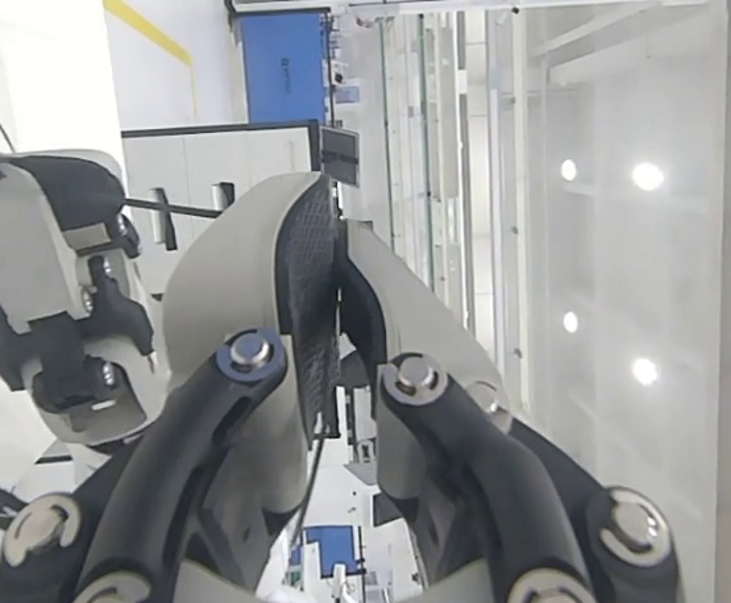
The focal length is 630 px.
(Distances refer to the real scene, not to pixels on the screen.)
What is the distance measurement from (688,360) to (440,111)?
2844mm

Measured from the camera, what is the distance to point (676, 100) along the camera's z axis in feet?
11.03

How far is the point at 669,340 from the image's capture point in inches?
150.56

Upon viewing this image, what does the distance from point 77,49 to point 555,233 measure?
481.2 centimetres

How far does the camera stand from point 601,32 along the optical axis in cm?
402.8

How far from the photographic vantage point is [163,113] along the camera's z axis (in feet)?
8.34

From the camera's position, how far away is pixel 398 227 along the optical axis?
5.48m

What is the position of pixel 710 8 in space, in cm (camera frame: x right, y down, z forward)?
(181.3, -154.9, 299.8)

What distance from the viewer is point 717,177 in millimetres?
3162

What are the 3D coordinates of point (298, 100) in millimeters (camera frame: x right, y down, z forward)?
(-509, -1530, 4281)

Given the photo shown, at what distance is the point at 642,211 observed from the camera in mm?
3858

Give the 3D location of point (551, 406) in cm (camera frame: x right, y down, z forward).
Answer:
(165.2, 90.0, 553.2)

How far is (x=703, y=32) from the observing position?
10.032 ft

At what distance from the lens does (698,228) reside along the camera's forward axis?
11.078 feet
